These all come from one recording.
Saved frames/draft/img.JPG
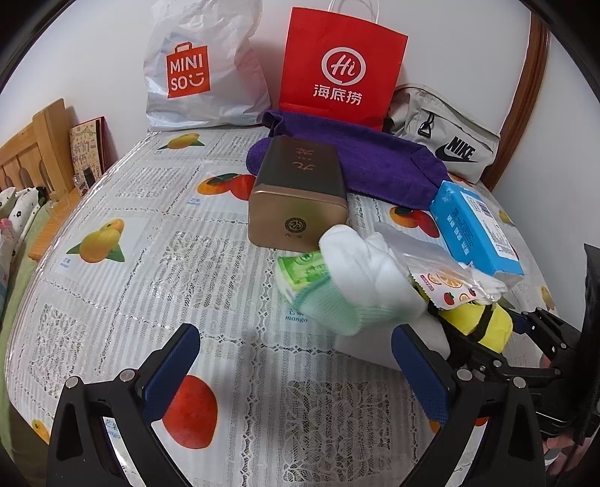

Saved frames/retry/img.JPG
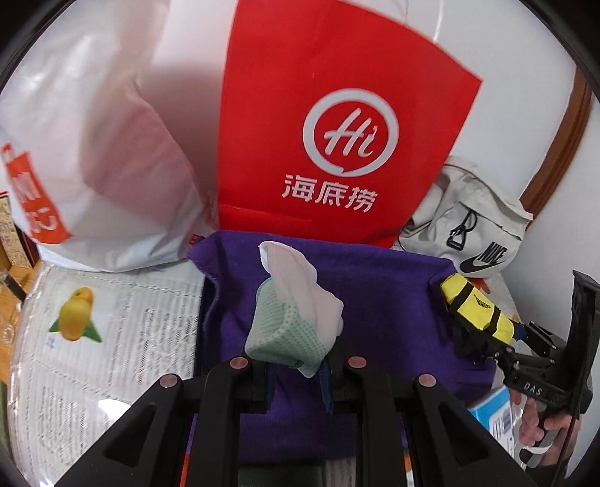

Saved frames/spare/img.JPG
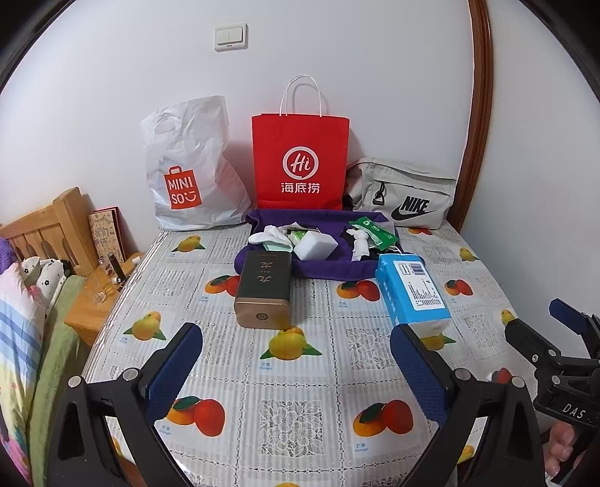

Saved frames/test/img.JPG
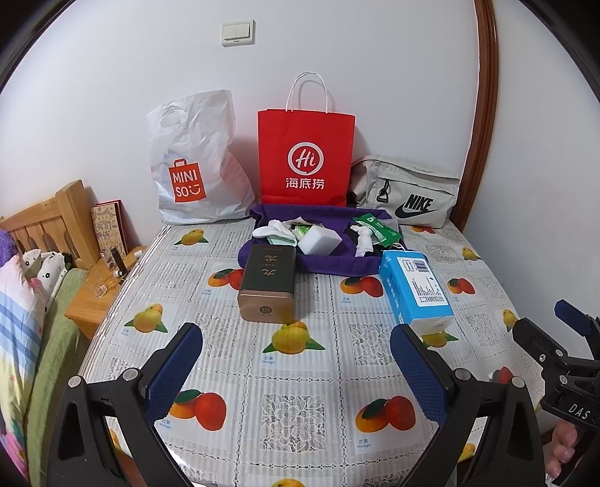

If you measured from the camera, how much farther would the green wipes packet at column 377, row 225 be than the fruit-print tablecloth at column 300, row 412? 0.252 m
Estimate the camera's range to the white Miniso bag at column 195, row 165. 0.425 m
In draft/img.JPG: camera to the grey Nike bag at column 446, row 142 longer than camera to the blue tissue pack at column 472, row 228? Yes
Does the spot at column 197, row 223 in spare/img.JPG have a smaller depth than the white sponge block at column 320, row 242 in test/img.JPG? No
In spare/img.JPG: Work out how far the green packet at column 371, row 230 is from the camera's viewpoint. 0.478 m
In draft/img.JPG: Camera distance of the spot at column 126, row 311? 0.146 m
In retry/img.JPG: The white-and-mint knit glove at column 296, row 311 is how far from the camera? 0.079 m
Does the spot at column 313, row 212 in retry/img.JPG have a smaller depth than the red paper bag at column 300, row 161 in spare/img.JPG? Yes
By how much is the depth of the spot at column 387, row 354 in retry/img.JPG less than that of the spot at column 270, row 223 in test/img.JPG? 0.264 m
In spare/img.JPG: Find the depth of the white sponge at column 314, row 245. 0.400 m
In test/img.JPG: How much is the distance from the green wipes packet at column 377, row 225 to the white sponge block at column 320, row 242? 0.172 m
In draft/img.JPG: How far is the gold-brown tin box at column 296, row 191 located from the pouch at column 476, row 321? 0.183 m
